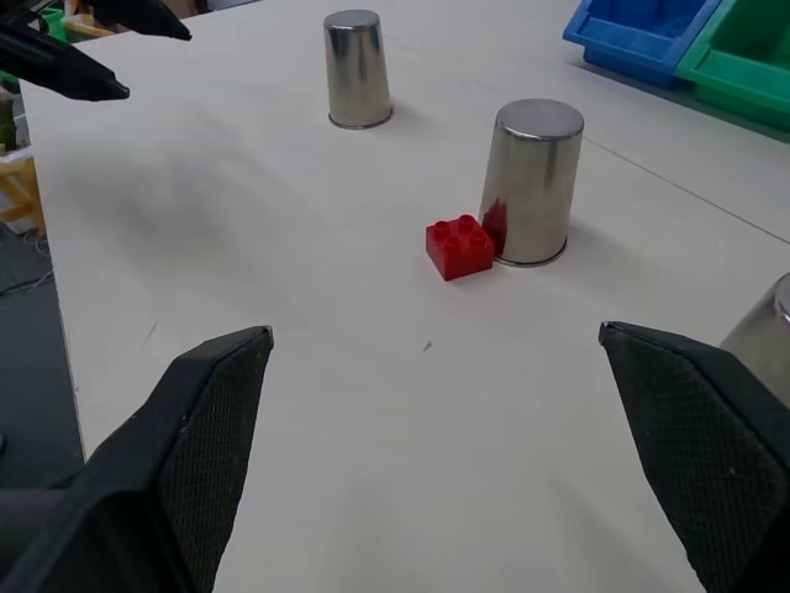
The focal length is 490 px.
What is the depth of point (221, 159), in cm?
39.0
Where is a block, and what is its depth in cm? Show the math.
Location: (459, 247)
Edge pixels: (451, 220), (469, 275)
Apparent size = √((469 − 451)² + (275 − 220)²) = 58 px
Real size ≈ 3.4 cm
Depth = focal length × real size ÷ apparent size = 490 × 3.4 ÷ 58 = 28.7 cm
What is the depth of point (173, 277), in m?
0.296
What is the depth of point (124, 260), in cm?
31.1
